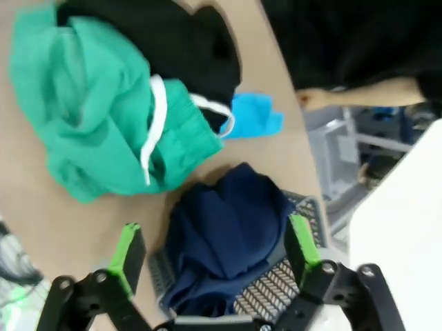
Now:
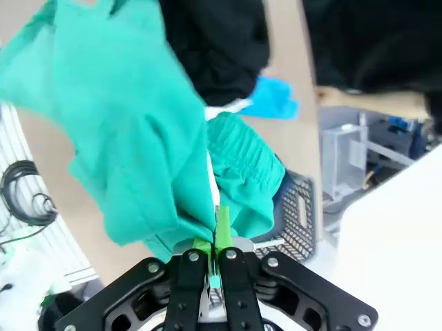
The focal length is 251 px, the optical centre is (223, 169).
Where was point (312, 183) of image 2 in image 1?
[314, 202]
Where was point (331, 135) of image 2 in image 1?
[317, 135]
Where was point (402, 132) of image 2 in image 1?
[389, 118]
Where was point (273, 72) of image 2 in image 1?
[249, 88]
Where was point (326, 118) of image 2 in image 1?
[310, 119]
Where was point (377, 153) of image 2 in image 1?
[368, 144]
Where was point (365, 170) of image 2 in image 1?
[359, 163]
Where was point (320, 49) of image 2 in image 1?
[295, 50]
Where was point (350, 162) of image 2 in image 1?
[342, 158]
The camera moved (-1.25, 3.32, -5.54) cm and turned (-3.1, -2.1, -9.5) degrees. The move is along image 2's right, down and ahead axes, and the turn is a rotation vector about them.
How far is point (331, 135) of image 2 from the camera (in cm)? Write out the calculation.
Match in image 1: (317, 135)
Lens distortion: too large to triangulate
Depth ≈ 167.0 cm
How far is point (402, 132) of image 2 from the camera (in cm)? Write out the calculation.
Match in image 1: (389, 118)
Lens distortion: too large to triangulate
Depth ≈ 183.2 cm
